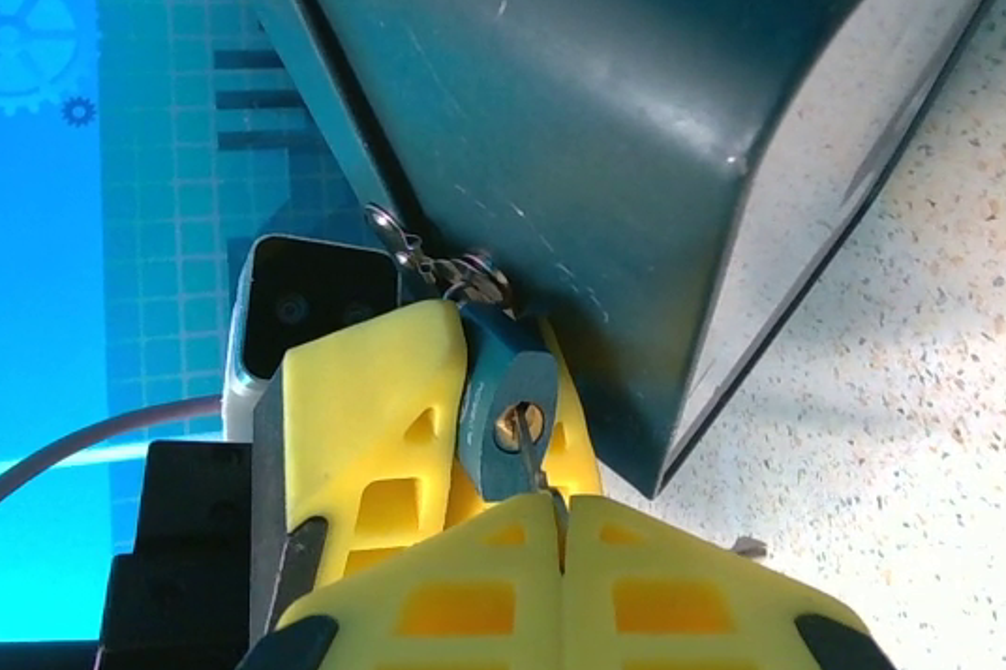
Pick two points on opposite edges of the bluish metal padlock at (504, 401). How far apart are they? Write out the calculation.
True size ≈ 1.5 cm
Edge pixels: (461, 401), (555, 403)
Size in the image = √((555 - 461)² + (403 - 401)²) = 94 px
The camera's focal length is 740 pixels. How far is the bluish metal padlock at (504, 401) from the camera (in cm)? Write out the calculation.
Distance from the camera = focal length · true size / size in the image = 740 · 1.5 / 94 = 11.8 cm
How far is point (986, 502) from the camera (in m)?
0.200
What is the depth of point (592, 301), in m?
0.106
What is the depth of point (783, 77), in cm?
6.0
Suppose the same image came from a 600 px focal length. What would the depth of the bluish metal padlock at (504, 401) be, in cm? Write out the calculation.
Distance from the camera = focal length · true size / size in the image = 600 · 1.5 / 94 = 9.6 cm
